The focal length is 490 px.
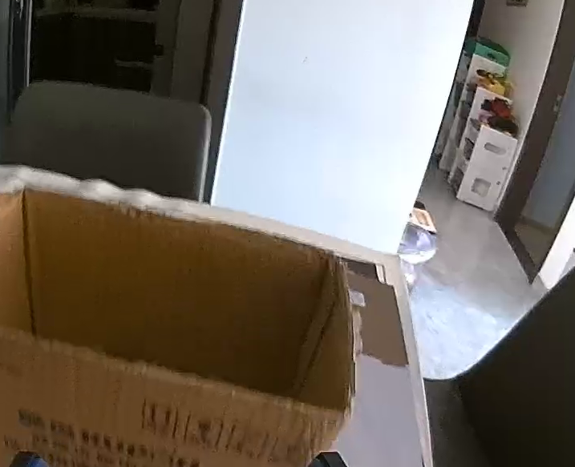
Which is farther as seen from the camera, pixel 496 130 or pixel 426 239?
pixel 496 130

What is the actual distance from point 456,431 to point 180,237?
2.075ft

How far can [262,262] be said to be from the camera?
338 mm

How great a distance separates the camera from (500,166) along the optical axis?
335.4cm

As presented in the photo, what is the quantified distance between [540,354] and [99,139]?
2.595 ft

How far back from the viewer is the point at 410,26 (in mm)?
1248

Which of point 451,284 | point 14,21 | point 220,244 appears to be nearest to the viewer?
point 220,244

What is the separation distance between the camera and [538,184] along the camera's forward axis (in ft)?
10.754

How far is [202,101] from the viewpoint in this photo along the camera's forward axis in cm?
146.0

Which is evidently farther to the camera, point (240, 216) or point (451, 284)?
point (451, 284)

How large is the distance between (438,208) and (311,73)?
2.169 m

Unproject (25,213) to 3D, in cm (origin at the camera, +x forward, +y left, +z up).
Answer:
(32.4, 18.8, 2.0)

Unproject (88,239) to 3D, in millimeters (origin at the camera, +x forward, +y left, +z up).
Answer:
(335, 141, -2)

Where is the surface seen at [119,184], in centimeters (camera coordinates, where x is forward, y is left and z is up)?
(79.0, 27.5, 8.7)

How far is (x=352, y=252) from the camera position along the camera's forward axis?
0.688m

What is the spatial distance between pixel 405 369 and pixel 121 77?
332.1 cm

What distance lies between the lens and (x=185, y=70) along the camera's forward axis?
1543 mm

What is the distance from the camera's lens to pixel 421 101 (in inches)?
52.73

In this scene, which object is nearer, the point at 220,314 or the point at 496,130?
the point at 220,314

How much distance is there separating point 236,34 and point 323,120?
34.1 centimetres

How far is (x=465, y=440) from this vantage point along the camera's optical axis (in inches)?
28.76

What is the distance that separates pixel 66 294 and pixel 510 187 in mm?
3508

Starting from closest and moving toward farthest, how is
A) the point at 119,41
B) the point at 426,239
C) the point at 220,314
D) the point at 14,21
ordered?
the point at 220,314
the point at 14,21
the point at 426,239
the point at 119,41
